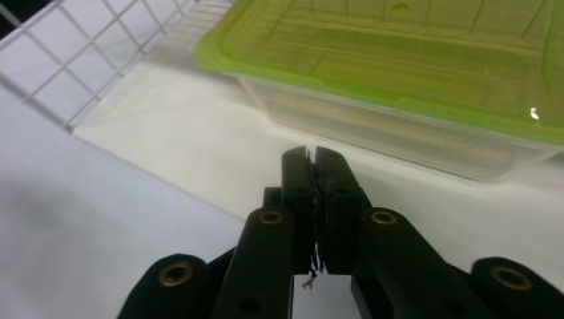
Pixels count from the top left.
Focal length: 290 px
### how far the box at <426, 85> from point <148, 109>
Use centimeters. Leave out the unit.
17.1

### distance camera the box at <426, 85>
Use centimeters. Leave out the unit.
15.7

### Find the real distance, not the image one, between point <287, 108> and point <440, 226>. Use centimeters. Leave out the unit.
8.7

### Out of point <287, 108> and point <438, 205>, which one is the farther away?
point <287, 108>

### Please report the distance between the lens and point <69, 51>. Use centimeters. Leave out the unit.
27.9

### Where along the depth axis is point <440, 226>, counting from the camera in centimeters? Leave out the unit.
11.8

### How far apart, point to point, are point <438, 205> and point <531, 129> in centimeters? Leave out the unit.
5.2

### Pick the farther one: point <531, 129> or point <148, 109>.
point <148, 109>

